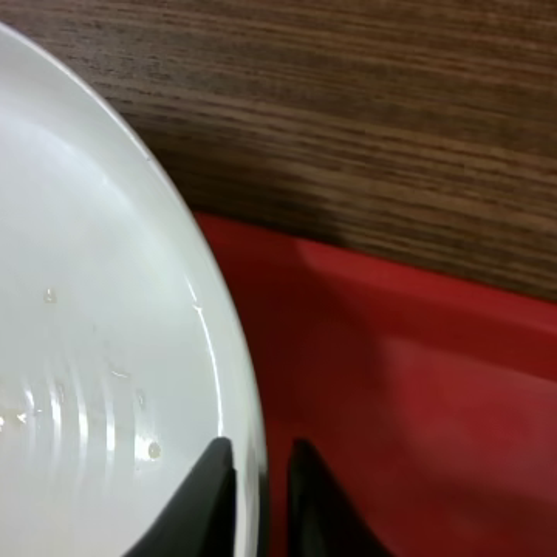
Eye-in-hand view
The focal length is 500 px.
Query: What is the Euclidean distance from the gripper fingertips to the tray at x=469, y=418?
1) 0.047 metres
2) 0.082 metres
3) 0.146 metres
Result: 1) 0.047 metres
